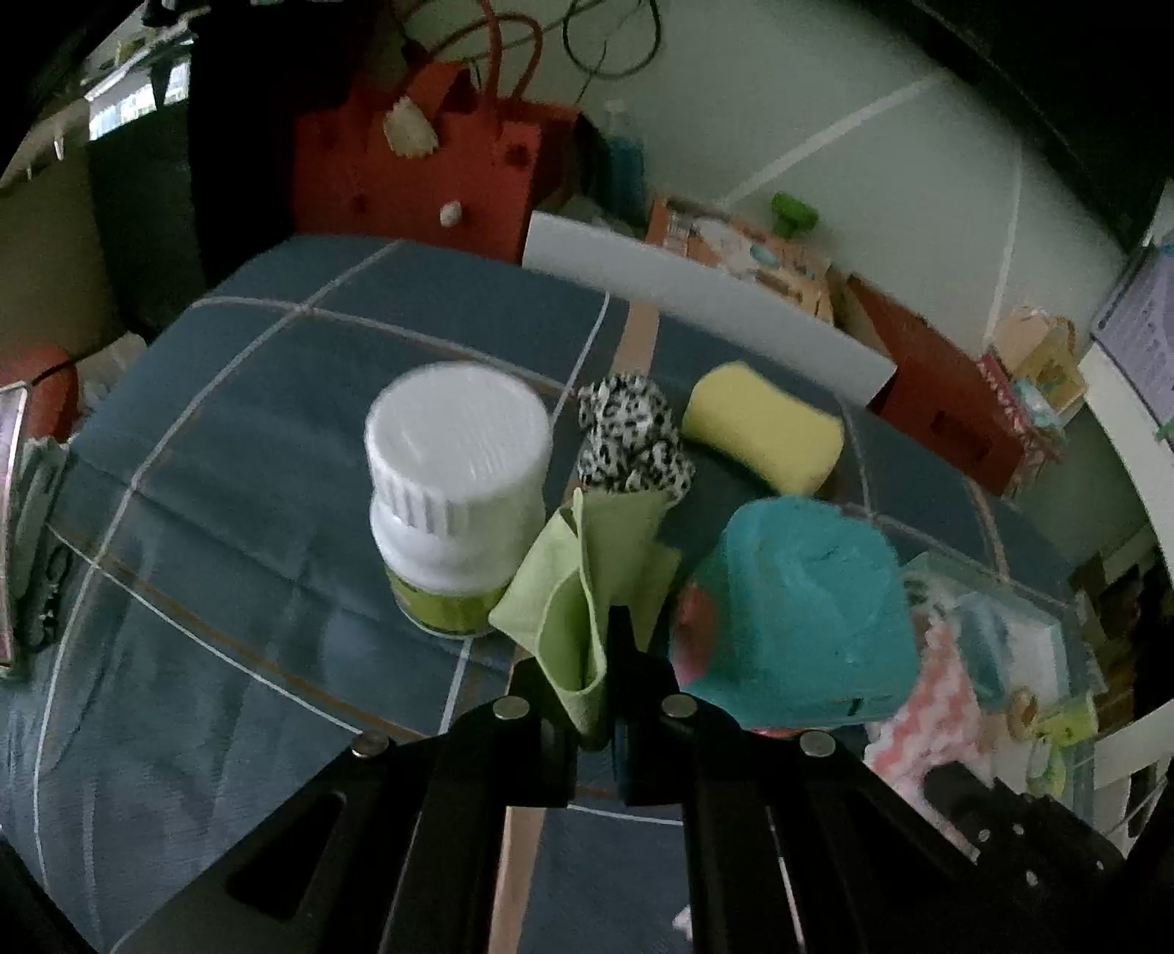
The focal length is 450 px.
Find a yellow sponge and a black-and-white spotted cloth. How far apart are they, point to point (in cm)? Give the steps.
Yellow sponge: at (764, 434), depth ≈ 24.3 cm
Black-and-white spotted cloth: at (632, 441), depth ≈ 22.1 cm
Offset across the image ≈ 8.0 cm
Depth offset = 24.3 - 22.1 = 2.2 cm
Total distance = sqrt(offset across the image^2 + depth offset^2) = sqrt(8.0^2 + 2.2^2) = 8.3 cm
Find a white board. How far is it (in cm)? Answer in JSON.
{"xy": [705, 301], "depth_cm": 38.2}
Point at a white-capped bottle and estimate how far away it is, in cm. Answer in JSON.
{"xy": [456, 500], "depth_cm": 10.1}
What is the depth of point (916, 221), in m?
0.461
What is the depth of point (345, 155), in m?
0.310
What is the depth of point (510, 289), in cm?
32.1
